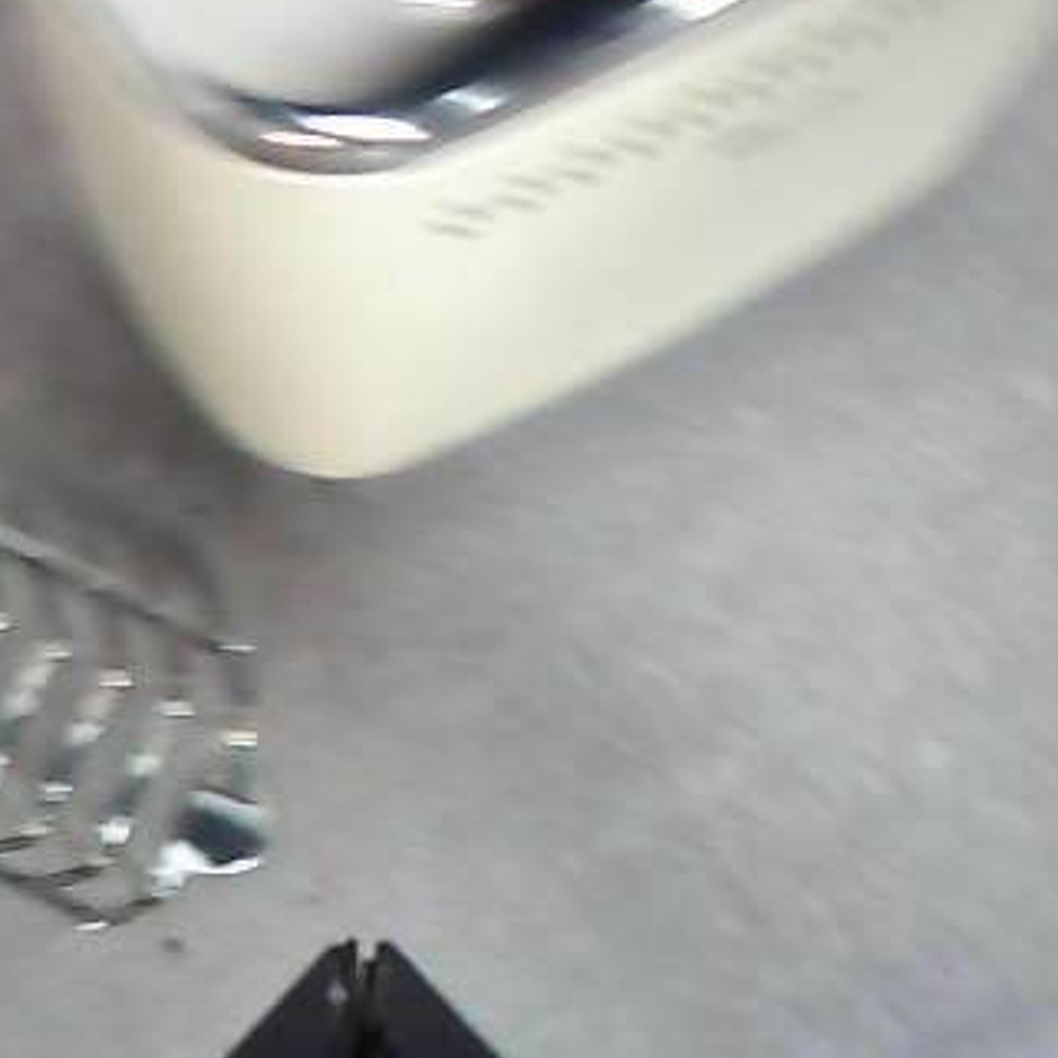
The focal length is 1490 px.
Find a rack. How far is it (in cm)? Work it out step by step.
Position in the image: (64, 763)
Opposite edges: (4, 876), (155, 597)
Size in the image = √((155 − 4)² + (876 − 597)²) = 317 px
True size ≈ 8.7 cm
Distance from the camera = focal length × true size ÷ size in the image = 1490 × 8.7 ÷ 317 = 40.9 cm
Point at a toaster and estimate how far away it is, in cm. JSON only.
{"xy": [601, 196], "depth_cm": 30.3}
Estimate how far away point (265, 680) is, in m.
0.417
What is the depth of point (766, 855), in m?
0.408
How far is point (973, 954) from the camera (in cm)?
40.4
